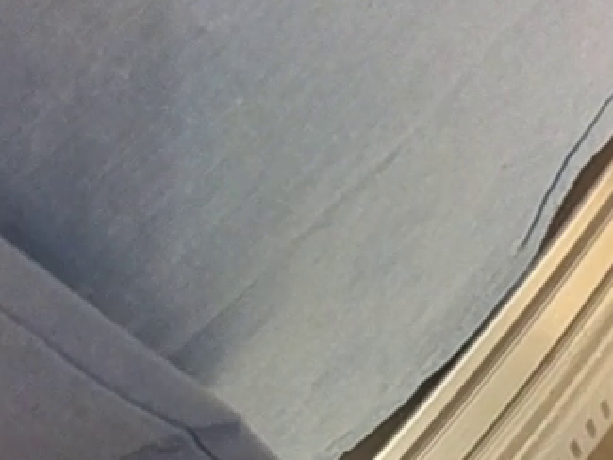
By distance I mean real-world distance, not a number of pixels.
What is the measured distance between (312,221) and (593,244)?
0.396ft

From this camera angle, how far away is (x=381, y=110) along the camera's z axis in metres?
0.140

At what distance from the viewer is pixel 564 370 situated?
222mm

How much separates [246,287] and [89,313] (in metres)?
0.036

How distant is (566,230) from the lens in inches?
7.75

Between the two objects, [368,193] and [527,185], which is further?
[527,185]

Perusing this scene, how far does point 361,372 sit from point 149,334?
6.0 centimetres

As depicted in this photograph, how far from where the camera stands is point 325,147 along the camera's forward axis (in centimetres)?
13.5

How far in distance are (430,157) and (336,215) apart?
1.15 inches

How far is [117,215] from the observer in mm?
115

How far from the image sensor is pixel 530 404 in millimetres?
217

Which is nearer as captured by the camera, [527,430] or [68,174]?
[68,174]

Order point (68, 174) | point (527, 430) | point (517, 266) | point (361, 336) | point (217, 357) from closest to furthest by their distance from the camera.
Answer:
point (68, 174)
point (217, 357)
point (361, 336)
point (517, 266)
point (527, 430)

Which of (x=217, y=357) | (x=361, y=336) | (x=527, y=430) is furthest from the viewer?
(x=527, y=430)

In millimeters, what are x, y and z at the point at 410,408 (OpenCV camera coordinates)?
(30, 52, 179)

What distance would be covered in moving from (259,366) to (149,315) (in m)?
0.031

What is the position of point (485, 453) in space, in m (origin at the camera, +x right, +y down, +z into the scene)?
(0.062, 0.079, 0.210)

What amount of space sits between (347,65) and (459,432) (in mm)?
127

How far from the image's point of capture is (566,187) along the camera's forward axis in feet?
0.617

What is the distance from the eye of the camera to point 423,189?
154mm

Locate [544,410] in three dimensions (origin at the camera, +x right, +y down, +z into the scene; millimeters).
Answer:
(88, 68, 223)

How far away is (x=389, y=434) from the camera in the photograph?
17.8 centimetres

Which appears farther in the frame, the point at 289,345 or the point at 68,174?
the point at 289,345
